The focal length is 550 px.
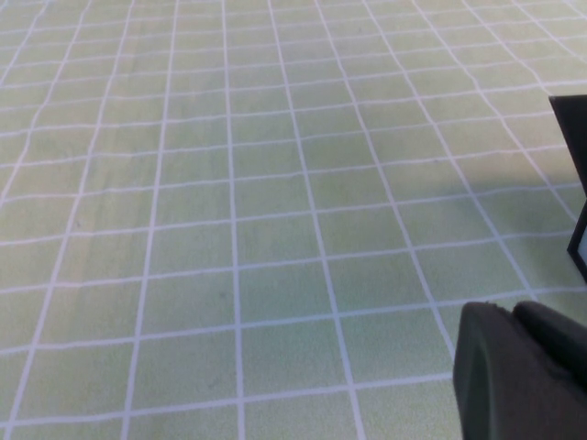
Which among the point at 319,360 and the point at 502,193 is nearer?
the point at 319,360

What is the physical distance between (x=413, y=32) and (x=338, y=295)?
33.4 centimetres

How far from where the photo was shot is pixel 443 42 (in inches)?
19.94

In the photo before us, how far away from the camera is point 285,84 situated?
0.461m

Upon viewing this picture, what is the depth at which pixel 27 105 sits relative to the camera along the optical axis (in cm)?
45.2

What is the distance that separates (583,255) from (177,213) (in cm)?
23.1

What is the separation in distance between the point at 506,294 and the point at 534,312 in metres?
0.192

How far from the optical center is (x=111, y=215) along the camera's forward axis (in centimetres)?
34.6

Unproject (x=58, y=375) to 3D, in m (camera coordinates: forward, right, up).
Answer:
(0.262, -0.108, -0.069)

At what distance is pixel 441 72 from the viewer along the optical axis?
46.4cm

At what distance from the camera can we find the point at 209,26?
55.5 centimetres

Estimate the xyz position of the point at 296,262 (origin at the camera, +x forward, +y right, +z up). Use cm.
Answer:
(30.8, 0.4, -2.0)

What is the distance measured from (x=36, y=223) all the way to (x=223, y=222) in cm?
11.6

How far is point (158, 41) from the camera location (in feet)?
1.746

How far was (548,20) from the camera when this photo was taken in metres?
0.532

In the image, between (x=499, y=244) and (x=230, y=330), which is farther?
(x=499, y=244)

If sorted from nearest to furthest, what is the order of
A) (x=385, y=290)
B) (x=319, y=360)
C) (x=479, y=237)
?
(x=319, y=360) → (x=385, y=290) → (x=479, y=237)

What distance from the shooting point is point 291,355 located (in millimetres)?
263

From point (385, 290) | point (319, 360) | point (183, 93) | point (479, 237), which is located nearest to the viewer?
point (319, 360)

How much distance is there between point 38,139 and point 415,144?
0.904 ft

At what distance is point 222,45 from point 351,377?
371mm

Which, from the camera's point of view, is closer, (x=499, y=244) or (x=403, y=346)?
(x=403, y=346)

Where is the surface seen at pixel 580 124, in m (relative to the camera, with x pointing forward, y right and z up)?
(0.262, 0.136, 0.049)
